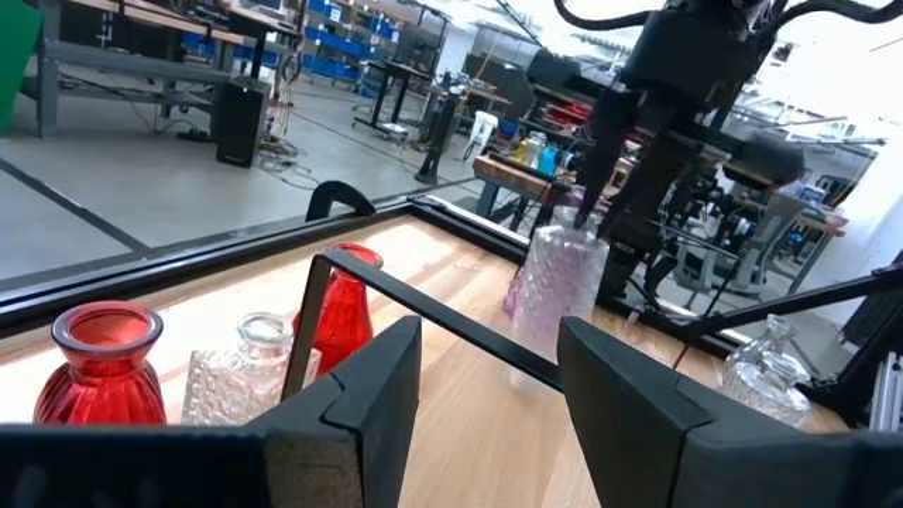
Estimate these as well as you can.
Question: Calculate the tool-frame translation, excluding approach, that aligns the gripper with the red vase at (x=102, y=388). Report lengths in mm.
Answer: left by 158, down by 60

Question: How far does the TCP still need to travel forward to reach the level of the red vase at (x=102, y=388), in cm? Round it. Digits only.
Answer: 6

